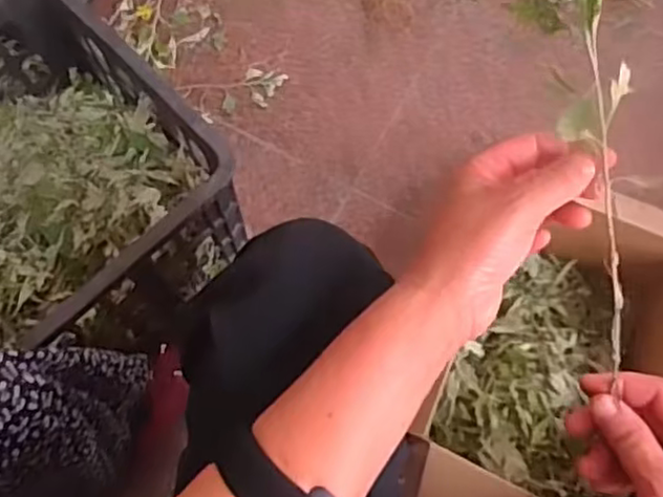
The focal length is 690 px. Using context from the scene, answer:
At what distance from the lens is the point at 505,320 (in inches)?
31.32

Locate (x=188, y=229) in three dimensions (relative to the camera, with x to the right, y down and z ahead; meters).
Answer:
(-0.160, -0.026, 0.754)

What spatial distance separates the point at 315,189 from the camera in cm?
90.7

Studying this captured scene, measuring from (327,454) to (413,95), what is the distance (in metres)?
0.709

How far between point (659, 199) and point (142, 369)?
651 millimetres

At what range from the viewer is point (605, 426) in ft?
1.278

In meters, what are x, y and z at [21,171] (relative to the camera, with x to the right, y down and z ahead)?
(-0.360, -0.092, 0.769)

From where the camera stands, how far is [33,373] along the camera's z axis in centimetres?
47.6

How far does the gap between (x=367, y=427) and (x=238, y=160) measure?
24.81 inches

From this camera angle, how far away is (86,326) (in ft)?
2.212

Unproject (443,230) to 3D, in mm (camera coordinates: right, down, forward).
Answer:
(53, -11, 341)

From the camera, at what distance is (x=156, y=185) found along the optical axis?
749 millimetres

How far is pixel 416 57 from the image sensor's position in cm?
95.8

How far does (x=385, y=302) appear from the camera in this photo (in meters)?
0.333

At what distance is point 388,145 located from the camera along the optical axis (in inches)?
36.66
